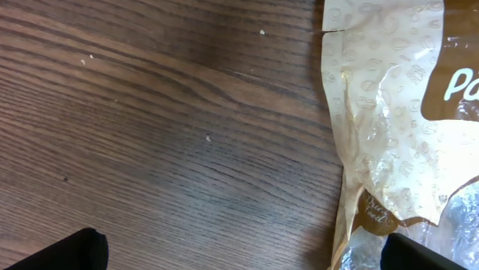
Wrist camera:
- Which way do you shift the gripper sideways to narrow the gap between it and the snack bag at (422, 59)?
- right
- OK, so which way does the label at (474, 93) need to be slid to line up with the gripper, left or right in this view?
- left
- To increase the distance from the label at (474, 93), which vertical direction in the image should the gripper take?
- down
